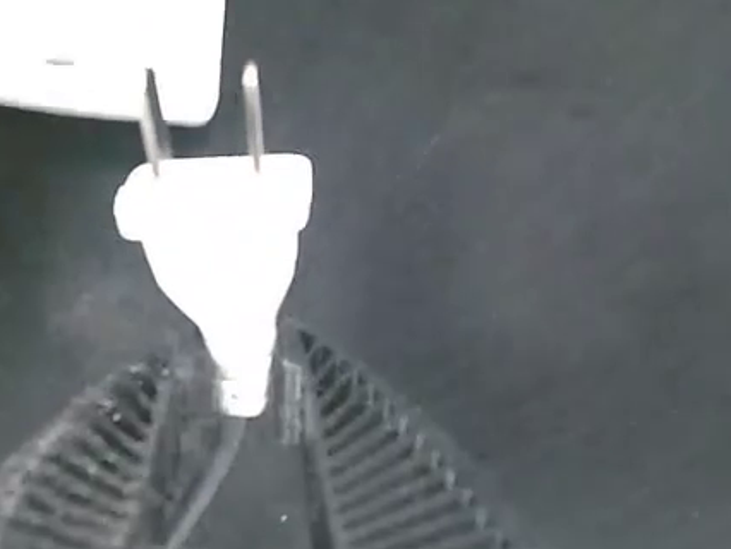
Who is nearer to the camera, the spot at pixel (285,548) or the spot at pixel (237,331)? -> The spot at pixel (237,331).
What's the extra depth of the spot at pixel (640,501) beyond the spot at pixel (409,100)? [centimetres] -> 3 cm.
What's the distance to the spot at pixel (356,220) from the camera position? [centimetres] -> 19 cm.
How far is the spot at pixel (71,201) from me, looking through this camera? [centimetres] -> 17 cm.
